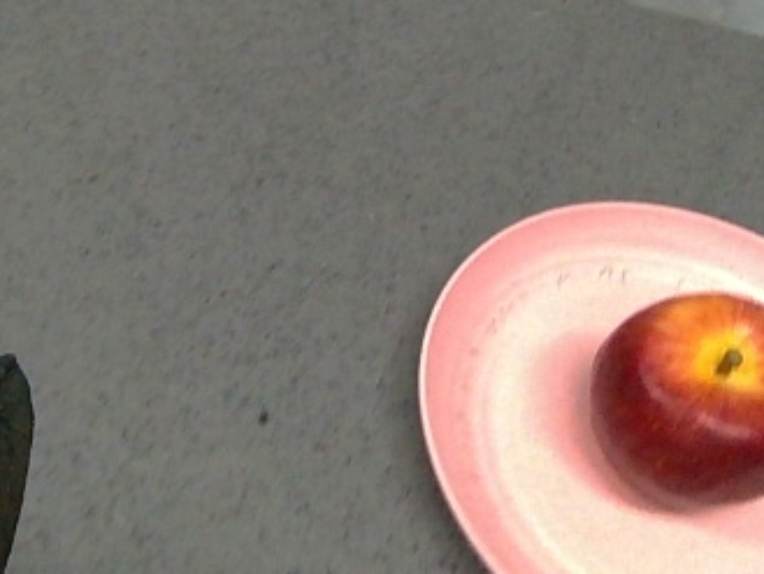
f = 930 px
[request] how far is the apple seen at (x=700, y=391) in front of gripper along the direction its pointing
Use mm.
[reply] 169 mm.
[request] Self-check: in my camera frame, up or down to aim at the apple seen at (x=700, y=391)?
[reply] Down.
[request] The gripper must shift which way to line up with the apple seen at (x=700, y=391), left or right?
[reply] Right.
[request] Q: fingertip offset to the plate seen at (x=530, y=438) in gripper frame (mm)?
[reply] Right 76 mm / down 198 mm / forward 203 mm.
